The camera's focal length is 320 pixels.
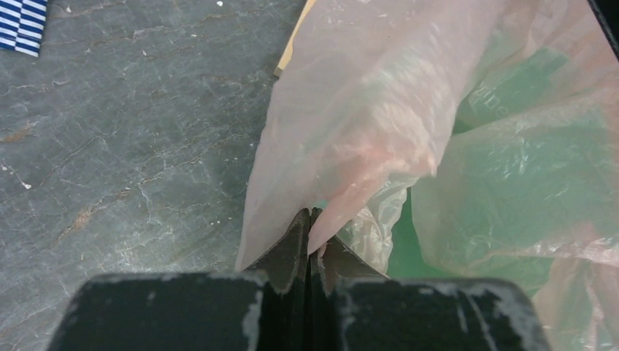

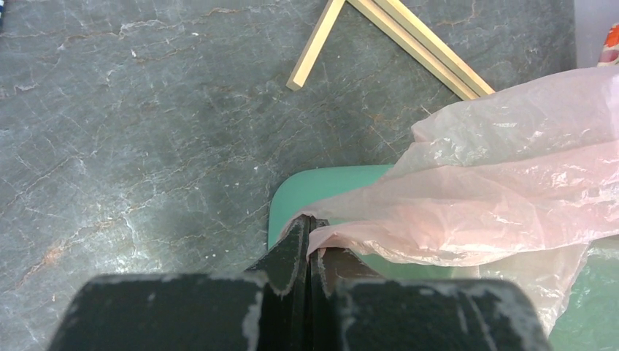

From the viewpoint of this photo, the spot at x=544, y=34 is 54.4 cm away.
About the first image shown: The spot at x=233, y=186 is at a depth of 37.7 cm.
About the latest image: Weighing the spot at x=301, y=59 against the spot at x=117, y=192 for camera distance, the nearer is the spot at x=117, y=192.
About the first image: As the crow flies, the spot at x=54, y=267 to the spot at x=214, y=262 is 15.2 cm.
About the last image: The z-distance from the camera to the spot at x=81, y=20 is 26.9 cm.
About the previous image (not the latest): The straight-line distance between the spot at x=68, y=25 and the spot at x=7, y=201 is 18.7 cm.
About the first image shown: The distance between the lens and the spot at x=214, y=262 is 36.3 cm.
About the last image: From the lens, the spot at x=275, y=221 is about 33.3 cm away.
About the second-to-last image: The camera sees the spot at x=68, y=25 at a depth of 32.7 cm.
